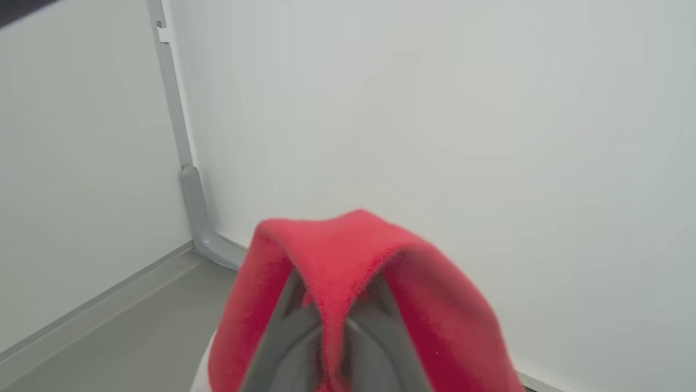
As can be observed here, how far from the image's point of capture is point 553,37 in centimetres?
49.5

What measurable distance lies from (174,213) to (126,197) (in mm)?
119

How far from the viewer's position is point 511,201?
1.972ft

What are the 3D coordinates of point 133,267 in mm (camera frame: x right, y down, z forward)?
(-419, 140, 896)

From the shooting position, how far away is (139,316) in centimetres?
90.1

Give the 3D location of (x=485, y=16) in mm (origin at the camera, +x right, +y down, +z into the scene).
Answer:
(151, -198, 525)

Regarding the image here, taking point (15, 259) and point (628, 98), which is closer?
point (628, 98)

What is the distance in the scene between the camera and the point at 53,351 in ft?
2.66

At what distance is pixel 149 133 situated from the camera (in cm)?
84.0

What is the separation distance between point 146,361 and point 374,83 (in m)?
0.61

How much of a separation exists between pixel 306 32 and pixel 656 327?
0.59 meters

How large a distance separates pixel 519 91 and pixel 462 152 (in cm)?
10.5

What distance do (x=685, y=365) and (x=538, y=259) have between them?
0.20 m

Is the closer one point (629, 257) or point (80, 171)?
point (629, 257)

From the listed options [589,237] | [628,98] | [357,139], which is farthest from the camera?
[357,139]

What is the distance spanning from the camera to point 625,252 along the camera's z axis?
1.788 ft

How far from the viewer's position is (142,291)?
937mm

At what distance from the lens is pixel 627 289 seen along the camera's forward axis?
0.56 meters

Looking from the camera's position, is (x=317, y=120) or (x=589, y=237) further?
(x=317, y=120)

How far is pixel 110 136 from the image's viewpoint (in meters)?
0.78

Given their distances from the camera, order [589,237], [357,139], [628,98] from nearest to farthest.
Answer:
[628,98], [589,237], [357,139]

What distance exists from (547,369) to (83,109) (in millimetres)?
810

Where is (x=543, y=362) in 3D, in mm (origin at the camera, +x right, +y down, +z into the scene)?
(281, 240, 680)
